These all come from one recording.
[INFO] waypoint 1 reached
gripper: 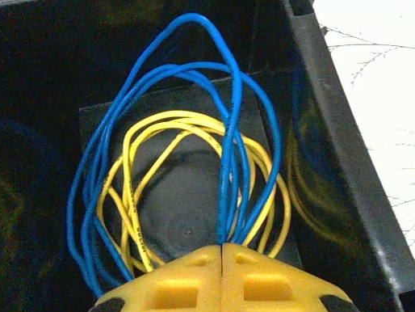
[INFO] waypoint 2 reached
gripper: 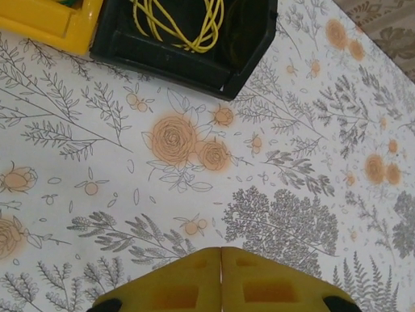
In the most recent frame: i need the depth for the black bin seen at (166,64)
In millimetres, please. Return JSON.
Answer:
{"estimate_mm": 236}
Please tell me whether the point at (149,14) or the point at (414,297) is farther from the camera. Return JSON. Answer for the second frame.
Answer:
{"estimate": "point at (414,297)"}
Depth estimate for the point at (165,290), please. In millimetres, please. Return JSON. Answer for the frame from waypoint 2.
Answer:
{"estimate_mm": 72}
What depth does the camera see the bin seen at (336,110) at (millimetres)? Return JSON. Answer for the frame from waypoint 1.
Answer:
{"estimate_mm": 89}
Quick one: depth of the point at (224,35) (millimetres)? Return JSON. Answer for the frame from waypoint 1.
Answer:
{"estimate_mm": 142}
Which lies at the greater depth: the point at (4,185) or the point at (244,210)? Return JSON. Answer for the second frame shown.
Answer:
{"estimate": "point at (244,210)"}
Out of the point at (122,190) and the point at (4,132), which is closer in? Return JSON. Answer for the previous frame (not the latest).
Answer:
{"estimate": "point at (4,132)"}
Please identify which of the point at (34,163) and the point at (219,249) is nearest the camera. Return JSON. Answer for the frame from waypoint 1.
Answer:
{"estimate": "point at (219,249)"}
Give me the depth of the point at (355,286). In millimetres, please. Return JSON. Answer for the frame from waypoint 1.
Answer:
{"estimate_mm": 93}
